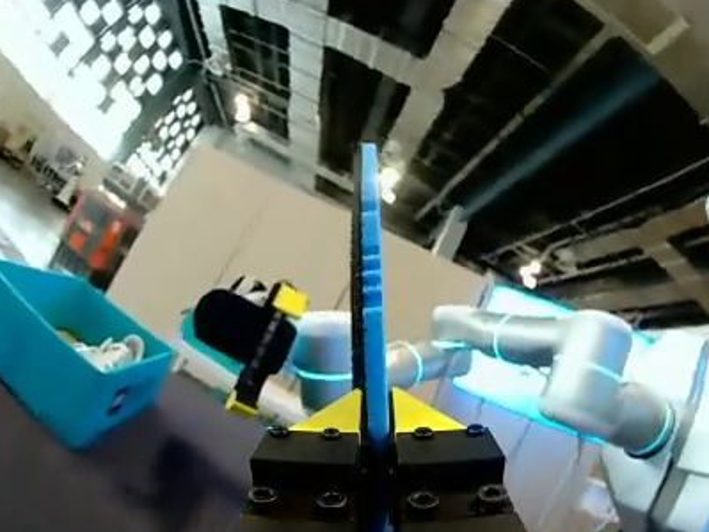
Q: Which has more distance from the camera: pixel x=528, y=415 or pixel x=112, y=445?
A: Pixel x=528, y=415
Q: Which has more distance from the camera: pixel x=685, y=88 or pixel x=157, y=86?
A: Pixel x=157, y=86
Q: Which has more distance from the camera: pixel x=194, y=235 or pixel x=482, y=200?
A: Pixel x=482, y=200
Q: Are the camera and pixel x=564, y=232 separated by more than 10 metres? (yes/no)
A: No
Q: Quick check: how far is pixel x=157, y=86 from pixel x=685, y=88? [m] Round it.
A: About 8.6 metres
Q: need distance pixel x=112, y=445 to pixel x=482, y=200
[m] Round it.
A: About 6.1 metres
